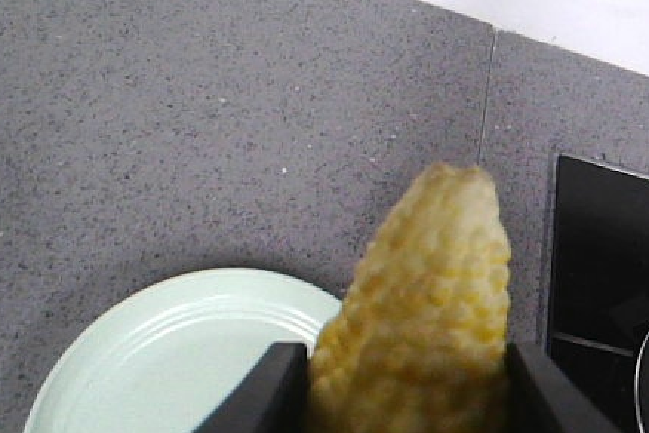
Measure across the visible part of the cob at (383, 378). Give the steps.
Physical size ≈ 2.9 cm
Edge pixels: (310, 378), (504, 380)
Size in pixels = √((504 - 310)² + (380 - 378)²) = 194 px
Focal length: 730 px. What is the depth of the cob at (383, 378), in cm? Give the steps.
Distance from the camera = focal length · physical size / size in pixels = 730 · 2.9 / 194 = 10.9 cm
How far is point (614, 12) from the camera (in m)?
0.556
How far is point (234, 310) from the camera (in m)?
0.414
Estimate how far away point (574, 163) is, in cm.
54.1
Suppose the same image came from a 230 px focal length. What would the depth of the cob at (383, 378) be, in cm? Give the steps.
Distance from the camera = focal length · physical size / size in pixels = 230 · 2.9 / 194 = 3.4 cm
